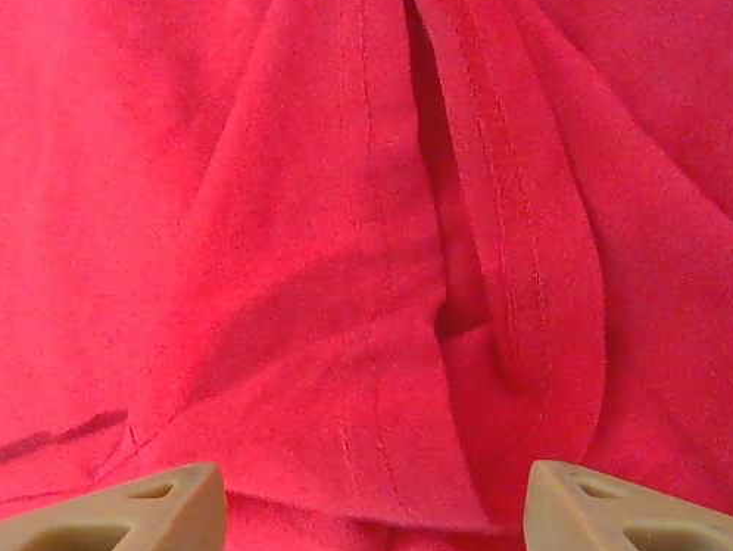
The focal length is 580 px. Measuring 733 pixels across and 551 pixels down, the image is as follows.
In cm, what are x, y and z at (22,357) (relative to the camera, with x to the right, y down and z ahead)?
(-11.7, 2.8, 19.6)

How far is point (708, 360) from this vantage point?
0.409 ft

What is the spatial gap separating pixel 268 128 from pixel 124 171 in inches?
2.15

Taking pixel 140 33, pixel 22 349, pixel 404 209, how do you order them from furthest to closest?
pixel 22 349 → pixel 140 33 → pixel 404 209

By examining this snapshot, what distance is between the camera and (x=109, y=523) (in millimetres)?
71

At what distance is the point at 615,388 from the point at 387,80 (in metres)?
0.089

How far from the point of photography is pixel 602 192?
4.98 inches

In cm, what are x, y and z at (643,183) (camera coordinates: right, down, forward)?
(5.9, -2.0, 12.3)

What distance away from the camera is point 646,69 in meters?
0.120

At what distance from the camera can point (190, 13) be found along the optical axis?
157 millimetres

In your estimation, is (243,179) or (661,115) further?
(243,179)

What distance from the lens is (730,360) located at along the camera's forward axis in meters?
0.123

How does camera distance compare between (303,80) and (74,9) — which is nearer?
(303,80)

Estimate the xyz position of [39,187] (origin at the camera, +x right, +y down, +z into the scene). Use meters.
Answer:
(-0.104, -0.028, 0.185)

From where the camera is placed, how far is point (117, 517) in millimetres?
72

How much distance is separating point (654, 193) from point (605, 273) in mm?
20

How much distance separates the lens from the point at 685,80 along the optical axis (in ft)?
0.386

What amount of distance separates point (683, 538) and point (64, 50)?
19.4 cm

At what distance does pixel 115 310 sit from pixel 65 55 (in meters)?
0.078

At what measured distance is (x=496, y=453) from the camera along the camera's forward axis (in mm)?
136

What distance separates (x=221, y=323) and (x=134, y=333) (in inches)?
2.07

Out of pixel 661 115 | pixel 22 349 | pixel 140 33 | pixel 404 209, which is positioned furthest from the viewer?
pixel 22 349

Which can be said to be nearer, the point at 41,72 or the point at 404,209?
the point at 404,209
